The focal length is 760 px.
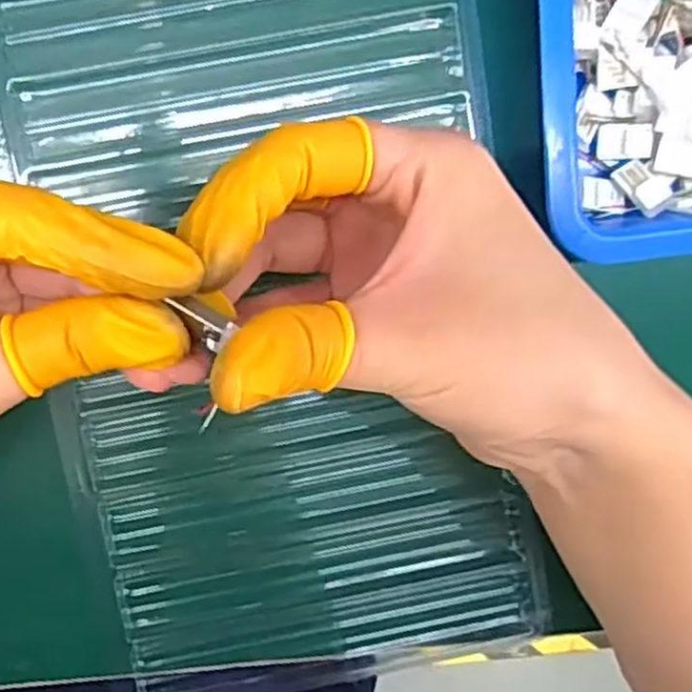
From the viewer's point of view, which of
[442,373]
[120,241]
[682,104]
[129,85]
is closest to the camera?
[120,241]

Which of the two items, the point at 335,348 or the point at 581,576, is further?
the point at 581,576

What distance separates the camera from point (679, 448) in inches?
8.06

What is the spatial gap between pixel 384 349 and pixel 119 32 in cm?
14.4

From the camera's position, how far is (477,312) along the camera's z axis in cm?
18.4

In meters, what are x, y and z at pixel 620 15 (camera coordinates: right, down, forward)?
(0.086, -0.108, 0.268)

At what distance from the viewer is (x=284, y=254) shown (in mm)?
218

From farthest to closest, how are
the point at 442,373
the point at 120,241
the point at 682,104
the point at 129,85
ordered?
1. the point at 682,104
2. the point at 129,85
3. the point at 442,373
4. the point at 120,241

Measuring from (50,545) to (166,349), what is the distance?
0.135 m

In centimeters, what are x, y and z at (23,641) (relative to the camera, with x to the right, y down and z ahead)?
(-11.7, 10.7, 26.1)

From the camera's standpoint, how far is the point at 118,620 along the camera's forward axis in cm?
26.3

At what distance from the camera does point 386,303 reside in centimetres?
18.3

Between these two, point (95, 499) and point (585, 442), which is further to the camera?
point (95, 499)

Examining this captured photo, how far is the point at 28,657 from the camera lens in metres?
0.262

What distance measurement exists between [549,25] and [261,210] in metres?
0.129

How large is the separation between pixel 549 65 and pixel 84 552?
22.2 cm

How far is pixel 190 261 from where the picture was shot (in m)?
0.160

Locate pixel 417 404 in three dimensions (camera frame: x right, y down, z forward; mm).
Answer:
(16, 14, 187)

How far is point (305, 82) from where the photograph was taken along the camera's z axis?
10.16 inches

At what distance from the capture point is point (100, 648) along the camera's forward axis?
26.4cm

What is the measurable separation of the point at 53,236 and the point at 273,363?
0.055 metres

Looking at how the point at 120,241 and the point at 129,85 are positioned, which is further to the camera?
the point at 129,85
